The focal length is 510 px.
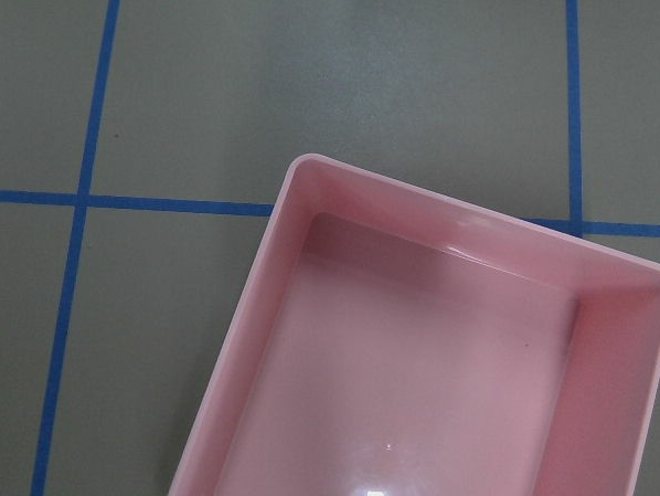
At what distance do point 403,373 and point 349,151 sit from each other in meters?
0.18

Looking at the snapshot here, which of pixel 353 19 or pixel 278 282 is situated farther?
pixel 353 19

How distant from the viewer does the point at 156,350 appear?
1.316ft

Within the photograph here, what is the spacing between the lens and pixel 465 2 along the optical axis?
17.49 inches

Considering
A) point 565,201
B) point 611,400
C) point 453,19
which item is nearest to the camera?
point 611,400

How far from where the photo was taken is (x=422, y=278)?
0.40 m

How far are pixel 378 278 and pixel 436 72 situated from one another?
7.27 inches

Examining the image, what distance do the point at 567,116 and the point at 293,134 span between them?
0.759 feet

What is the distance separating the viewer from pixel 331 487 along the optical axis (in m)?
0.38

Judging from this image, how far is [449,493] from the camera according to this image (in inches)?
14.84

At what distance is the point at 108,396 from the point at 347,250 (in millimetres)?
216

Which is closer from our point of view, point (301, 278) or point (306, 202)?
point (306, 202)

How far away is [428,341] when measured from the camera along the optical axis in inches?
15.57

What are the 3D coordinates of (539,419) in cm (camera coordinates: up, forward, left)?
(-13.0, 38.5, -15.9)

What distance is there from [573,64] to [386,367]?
30.1 cm

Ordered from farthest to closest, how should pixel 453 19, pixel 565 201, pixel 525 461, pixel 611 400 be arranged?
1. pixel 453 19
2. pixel 565 201
3. pixel 525 461
4. pixel 611 400

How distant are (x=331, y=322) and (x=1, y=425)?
0.27 meters

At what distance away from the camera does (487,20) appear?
0.44 metres

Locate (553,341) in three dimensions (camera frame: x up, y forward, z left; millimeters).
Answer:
(-73, 394, -174)

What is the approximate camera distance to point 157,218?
0.42 m

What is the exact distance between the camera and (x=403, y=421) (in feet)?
1.27

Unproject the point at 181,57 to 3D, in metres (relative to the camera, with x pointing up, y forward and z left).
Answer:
(0.163, 0.441, 0.128)

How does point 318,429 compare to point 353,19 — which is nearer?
point 318,429
